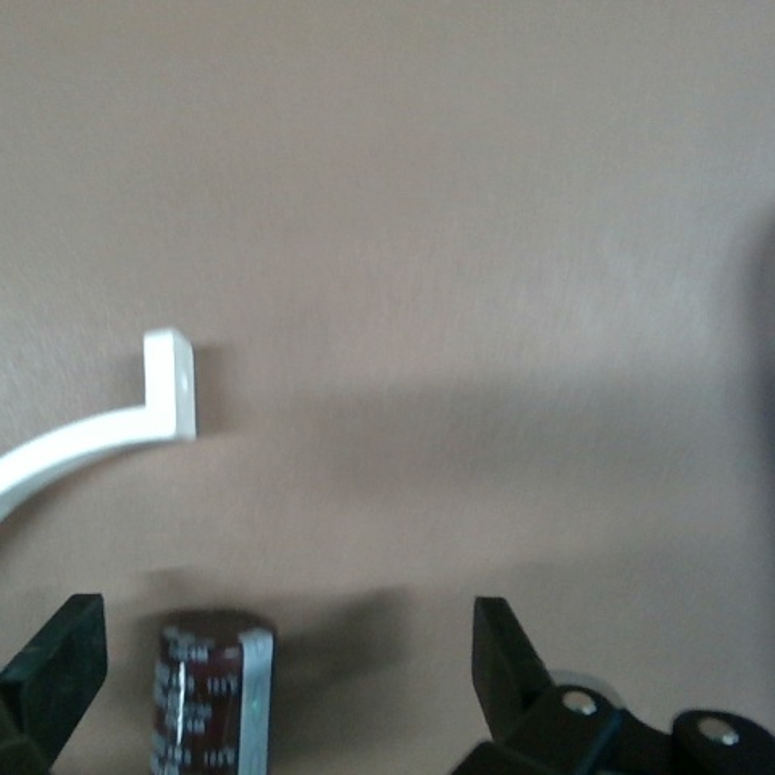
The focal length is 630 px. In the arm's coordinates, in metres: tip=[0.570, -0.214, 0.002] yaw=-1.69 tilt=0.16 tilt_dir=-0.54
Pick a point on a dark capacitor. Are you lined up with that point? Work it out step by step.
Dark capacitor: at (213, 696)
Going straight down, the gripper lands at: (288, 621)
Offset right in the image ≈ -0.017 m
Offset up in the image ≈ -0.007 m
Image right, in the arm's axes = (cos(yaw), sin(yaw)) = (cos(-1.69), sin(-1.69)) = (-0.119, -0.993)
Image up, in the arm's axes = (-sin(yaw), cos(yaw)) = (0.993, -0.119)
Move = offset right × image right + offset up × image up = -0.017 × (-0.119, -0.993) + (-0.007) × (0.993, -0.119) = (-0.005, 0.018) m
New position = tip + move = (0.570, -0.214) + (-0.005, 0.018) = (0.565, -0.196) m
Length of the move = √((-0.005)² + 0.018²) = 0.019 m
Lined up (within 0.02 m)? 0.019 < 0.02, so yes
